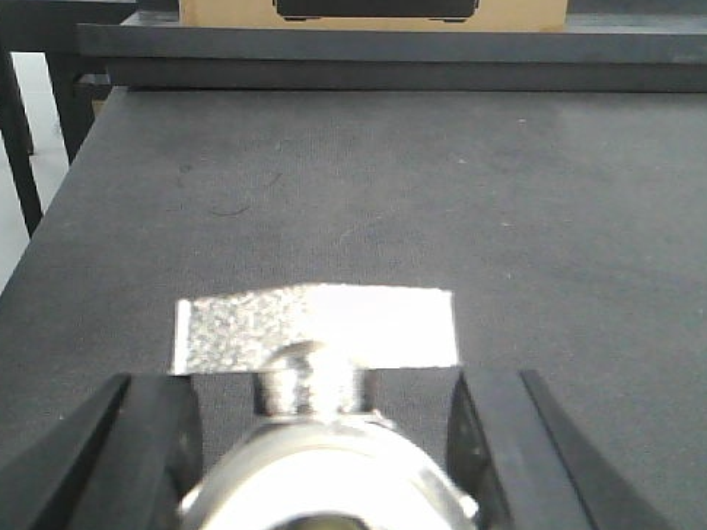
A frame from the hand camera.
> Check if the spot at x=354, y=200 is closer to camera than the spot at x=22, y=395. Answer yes or no.
No.
> Which sits in front relative to the camera, the spot at x=617, y=24 or the spot at x=328, y=29?
The spot at x=328, y=29.
> Find the depth of the spot at x=75, y=235. Measure in millimeters.
653 millimeters.
> For this image, determine the depth of the spot at x=70, y=501. Measure in millimeters.
83 millimeters.
> If you measured straight from the spot at x=354, y=200 to the spot at x=328, y=29 with a ruler, what would you get in millimeters?
255 millimeters.
> Taking depth into account, what's the distance between the spot at x=675, y=168 and the spot at x=70, y=501 in millimeters?
783 millimeters.
> Given 400 millimeters, is the spot at x=675, y=168 nearer the camera than that? Answer yes or no.
No.
